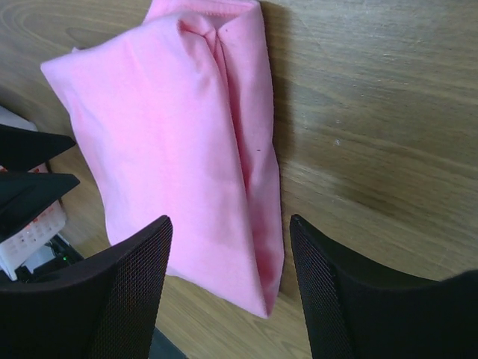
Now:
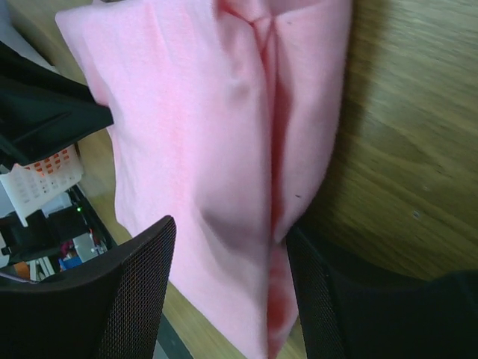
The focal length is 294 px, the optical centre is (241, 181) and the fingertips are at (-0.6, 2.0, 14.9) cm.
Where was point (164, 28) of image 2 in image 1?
[140, 56]
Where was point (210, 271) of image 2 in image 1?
[205, 237]
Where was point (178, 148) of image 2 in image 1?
[163, 146]
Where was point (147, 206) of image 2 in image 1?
[141, 208]
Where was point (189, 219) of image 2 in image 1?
[180, 202]
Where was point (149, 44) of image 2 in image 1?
[128, 71]
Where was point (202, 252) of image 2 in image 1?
[195, 225]
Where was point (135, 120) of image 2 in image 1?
[121, 135]
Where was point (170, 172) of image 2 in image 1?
[158, 169]
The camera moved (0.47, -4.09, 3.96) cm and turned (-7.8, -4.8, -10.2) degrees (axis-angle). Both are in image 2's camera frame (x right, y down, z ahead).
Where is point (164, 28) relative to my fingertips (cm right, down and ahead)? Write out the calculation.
Same point in image 1: (140, 56)
Lens distortion: small
Without the rotation = (140, 56) rotated by (7.8, 4.8, 10.2) degrees = (189, -6)
Disparity in y = -6 - 28 = -34 px
Pixels from centre = -6 - 181 = -187 px
Depth = (focal length × move down - pixels from centre × move ahead) / disparity = (294 × (-4.09) - (-187) × 3.96) / (-34) = (-1202.46 - (-740.52)) / (-34) = -461.94 / (-34) = 13.6 cm
Right of the camera = (x - centre x) × depth / focal length = (164 - 241) × 13.6 / 294 = -3.6 cm
Down from the camera = (y - centre y) × depth / focal length = (28 - 181) × 13.6 / 294 = -7.1 cm
Offset = (right, down, depth) - fingertips = (-3.6, -7.1, 13.6) - (-0.6, 2.0, 14.9) = (-3.0, -9.1, -1.3) cm
If I closed now, would that point be between the fingertips? no
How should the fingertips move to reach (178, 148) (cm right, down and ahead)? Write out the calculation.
Same point in image 1: (163, 146)
Lens distortion: small
Without the rotation = (163, 146) rotated by (7.8, 4.8, 10.2) degrees = (198, 94)
Disparity in y = 94 - 148 = -54 px
Pixels from centre = 94 - 181 = -87 px
Depth = (focal length × move down - pixels from centre × move ahead) / disparity = (294 × (-4.09) - (-87) × 3.96) / (-54) = (-1202.46 - (-344.52)) / (-54) = -857.94 / (-54) = 15.9 cm
Right of the camera = (x - centre x) × depth / focal length = (178 - 241) × 15.9 / 294 = -3.4 cm
Down from the camera = (y - centre y) × depth / focal length = (148 - 181) × 15.9 / 294 = -1.8 cm
Offset = (right, down, depth) - fingertips = (-3.4, -1.8, 15.9) - (-0.6, 2.0, 14.9) = (-2.8, -3.8, 1.0) cm
If I closed now, would that point be between the fingertips? no
